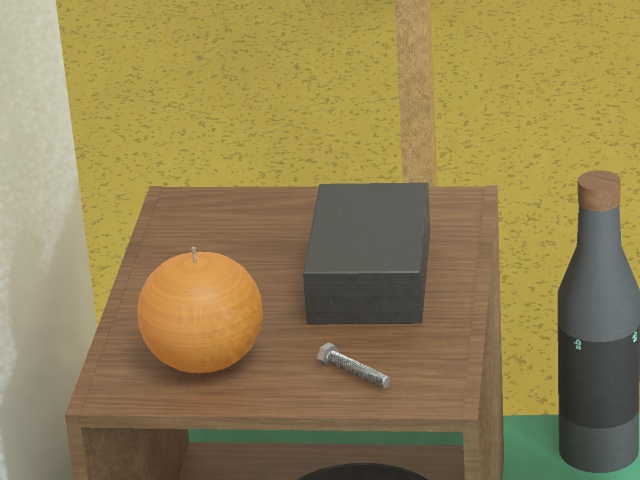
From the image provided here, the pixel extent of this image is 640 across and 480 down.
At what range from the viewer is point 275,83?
4.042 m

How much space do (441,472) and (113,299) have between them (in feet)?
1.064

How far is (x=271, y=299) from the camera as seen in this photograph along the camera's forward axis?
146.3 centimetres

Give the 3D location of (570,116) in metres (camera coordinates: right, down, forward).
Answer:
(0.432, -0.213, 3.854)

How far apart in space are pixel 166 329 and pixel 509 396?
179.6 cm

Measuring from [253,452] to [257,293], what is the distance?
1.151 ft

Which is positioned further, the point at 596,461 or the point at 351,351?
the point at 596,461

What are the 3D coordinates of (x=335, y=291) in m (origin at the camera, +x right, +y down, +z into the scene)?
(0.010, 0.033, 1.418)

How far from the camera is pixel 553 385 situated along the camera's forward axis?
3123 mm

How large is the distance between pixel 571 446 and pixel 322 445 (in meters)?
0.189

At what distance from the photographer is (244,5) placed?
4.362 meters

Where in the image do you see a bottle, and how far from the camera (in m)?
[599,337], 1.609 m

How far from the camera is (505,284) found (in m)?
3.372

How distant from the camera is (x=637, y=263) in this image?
340.3 cm

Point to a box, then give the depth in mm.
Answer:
(368, 254), 1428 mm

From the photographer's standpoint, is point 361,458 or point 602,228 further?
point 361,458

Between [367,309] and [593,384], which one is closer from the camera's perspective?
[367,309]

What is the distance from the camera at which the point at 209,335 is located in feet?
4.425

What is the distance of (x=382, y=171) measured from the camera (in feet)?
12.195
